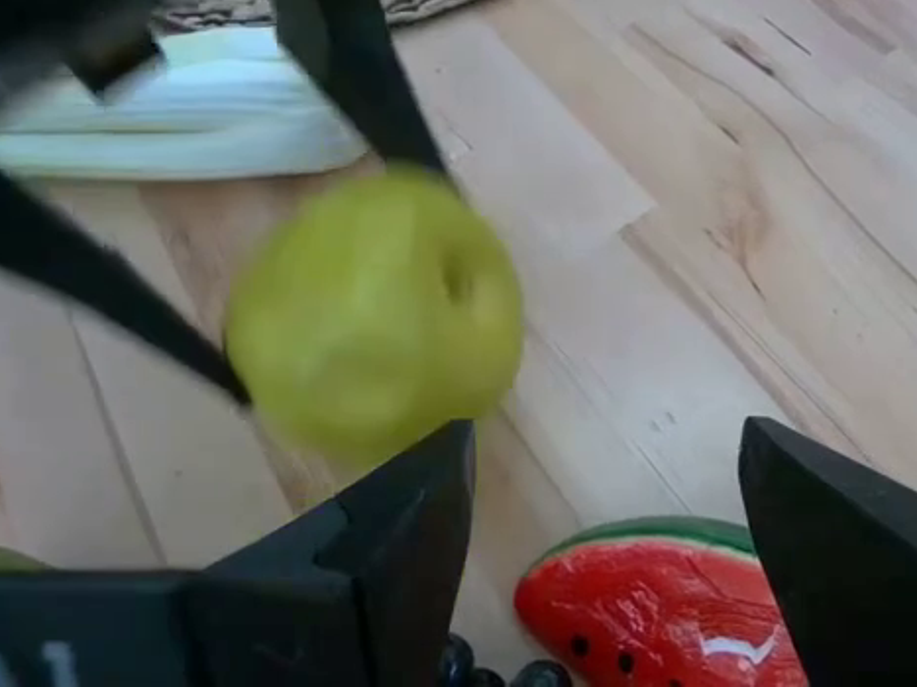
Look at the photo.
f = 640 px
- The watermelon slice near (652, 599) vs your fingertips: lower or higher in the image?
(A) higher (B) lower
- (B) lower
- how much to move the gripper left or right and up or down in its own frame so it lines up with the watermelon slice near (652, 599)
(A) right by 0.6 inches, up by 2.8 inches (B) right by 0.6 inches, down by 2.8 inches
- (B) right by 0.6 inches, down by 2.8 inches
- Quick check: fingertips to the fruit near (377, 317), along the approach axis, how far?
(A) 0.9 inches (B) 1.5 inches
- (B) 1.5 inches
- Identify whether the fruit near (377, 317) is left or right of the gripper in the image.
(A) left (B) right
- (A) left
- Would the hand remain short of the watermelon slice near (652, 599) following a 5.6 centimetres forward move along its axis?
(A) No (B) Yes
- (A) No
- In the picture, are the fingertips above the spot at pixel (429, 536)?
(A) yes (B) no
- (A) yes
